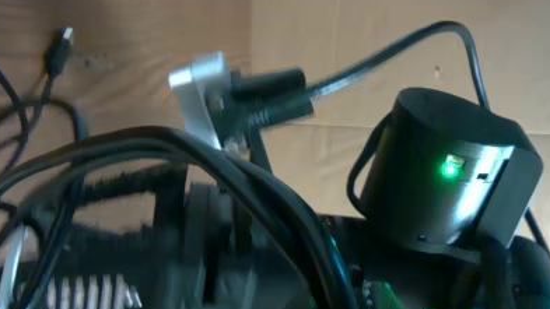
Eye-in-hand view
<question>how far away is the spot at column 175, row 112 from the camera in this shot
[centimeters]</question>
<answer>About 62.1 centimeters.</answer>
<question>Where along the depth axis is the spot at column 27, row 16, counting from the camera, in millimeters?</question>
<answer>About 370 millimeters.</answer>
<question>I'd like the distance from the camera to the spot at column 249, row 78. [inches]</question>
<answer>About 7.3 inches.</answer>
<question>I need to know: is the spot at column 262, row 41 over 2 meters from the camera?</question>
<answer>No.</answer>
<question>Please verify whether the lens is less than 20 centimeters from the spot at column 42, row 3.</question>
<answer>No.</answer>
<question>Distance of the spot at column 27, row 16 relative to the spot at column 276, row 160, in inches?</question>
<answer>About 24.4 inches.</answer>
